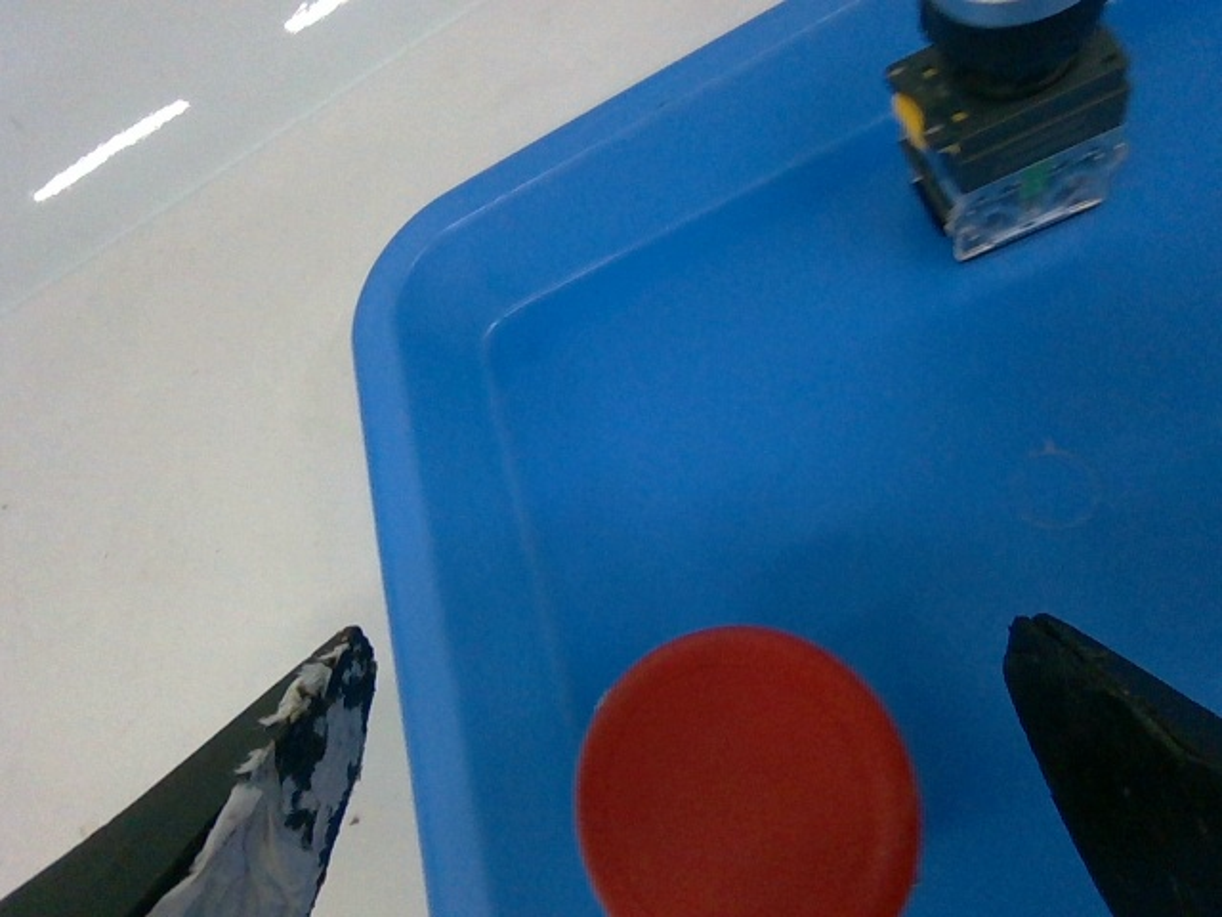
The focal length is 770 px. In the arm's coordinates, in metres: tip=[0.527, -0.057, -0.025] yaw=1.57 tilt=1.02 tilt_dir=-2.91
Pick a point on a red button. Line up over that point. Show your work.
Red button: pixel (751, 772)
Going straight down, the gripper lands at: (688, 651)
Offset right in the image ≈ 0.010 m
Offset up in the image ≈ -0.016 m
Image right, in the arm's axes = (cos(yaw), sin(yaw)) = (cos(1.57), sin(1.57)) = (0.001, 1.000)
Image up, in the arm's axes = (-sin(yaw), cos(yaw)) = (-1.000, 0.001)
Move = offset right × image right + offset up × image up = 0.010 × (0.001, 1.000) + (-0.016) × (-1.000, 0.001) = (0.016, 0.010) m
New position = tip + move = (0.527, -0.057) + (0.016, 0.010) = (0.543, -0.047) m
Distance to move = √(0.016² + 0.010²) = 0.019 m
Lined up already (within 0.02 m)? 0.019 < 0.02, so yes
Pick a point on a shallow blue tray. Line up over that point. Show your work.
Shallow blue tray: pixel (390, 478)
Going straight down, the gripper lands at: (688, 651)
Offset right in the image ≈ -0.075 m
Offset up in the image ≈ 0.052 m
Image right, in the arm's axes = (cos(yaw), sin(yaw)) = (cos(1.57), sin(1.57)) = (0.001, 1.000)
Image up, in the arm's axes = (-sin(yaw), cos(yaw)) = (-1.000, 0.001)
Move = offset right × image right + offset up × image up = -0.075 × (0.001, 1.000) + 0.052 × (-1.000, 0.001) = (-0.052, -0.075) m
New position = tip + move = (0.527, -0.057) + (-0.052, -0.075) = (0.475, -0.132) m
Distance to move = √((-0.052)² + (-0.075)²) = 0.091 m
Lined up already (within 0.02 m)? 0.091 ≥ 0.02, so no
